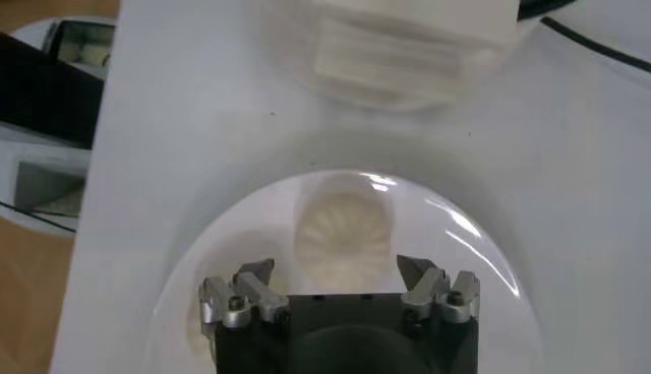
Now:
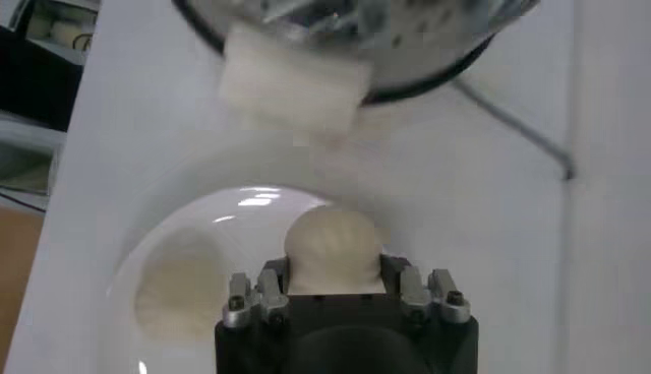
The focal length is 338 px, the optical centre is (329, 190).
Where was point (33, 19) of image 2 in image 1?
[63, 44]
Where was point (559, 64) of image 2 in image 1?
out of view
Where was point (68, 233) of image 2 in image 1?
[104, 245]
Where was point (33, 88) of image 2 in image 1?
[65, 107]
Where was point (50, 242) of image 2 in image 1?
[84, 257]
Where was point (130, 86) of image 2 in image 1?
[163, 69]
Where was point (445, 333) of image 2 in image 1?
on the gripper
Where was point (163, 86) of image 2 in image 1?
[200, 65]
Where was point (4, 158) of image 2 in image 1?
[43, 182]
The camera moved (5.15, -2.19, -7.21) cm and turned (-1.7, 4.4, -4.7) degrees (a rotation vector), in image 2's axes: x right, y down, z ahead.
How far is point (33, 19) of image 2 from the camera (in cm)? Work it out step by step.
In image 1: (63, 44)
Lens distortion: small
Corrected for the turn = (63, 44) rotated by (1.7, -4.4, 4.7) degrees = (28, -3)
Shift in y = -3 - 19 = -22 px
Pixels from centre = -3 - 190 = -193 px
Depth = (focal length * move down - pixels from centre * move ahead) / shift = (338 * (-2.19) - (-193) * (-7.21)) / (-22) = (-740.22 - 1391.53) / (-22) = -2131.75 / (-22) = 96.9 cm
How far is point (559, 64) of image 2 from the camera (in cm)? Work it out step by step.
In image 1: out of view, so can't triangulate
Depth by eye ~ 45.7 cm
